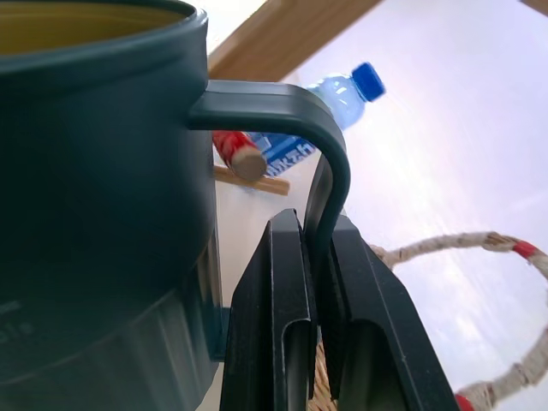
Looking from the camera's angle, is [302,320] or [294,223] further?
[294,223]

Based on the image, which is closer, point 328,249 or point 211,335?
point 328,249

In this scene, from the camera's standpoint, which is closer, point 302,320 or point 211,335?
point 302,320

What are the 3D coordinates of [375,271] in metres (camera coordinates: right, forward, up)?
(0.021, 0.067, -0.013)

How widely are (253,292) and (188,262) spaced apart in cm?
2.2

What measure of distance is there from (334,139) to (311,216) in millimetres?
21

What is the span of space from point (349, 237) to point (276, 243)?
1.6 cm

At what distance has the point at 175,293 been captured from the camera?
0.258 feet

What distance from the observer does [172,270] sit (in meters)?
0.075

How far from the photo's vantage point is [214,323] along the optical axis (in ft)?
0.341

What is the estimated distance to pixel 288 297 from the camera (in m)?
0.061

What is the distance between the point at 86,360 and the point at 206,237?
0.038 meters

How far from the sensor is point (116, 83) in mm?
54

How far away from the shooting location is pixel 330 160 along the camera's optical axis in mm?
61

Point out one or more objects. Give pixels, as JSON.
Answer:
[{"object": "red-tipped peg", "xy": [235, 154]}]

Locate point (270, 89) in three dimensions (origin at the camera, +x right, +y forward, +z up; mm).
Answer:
(0, 66, 23)

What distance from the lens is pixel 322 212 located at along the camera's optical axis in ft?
0.224

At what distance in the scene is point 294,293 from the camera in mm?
62
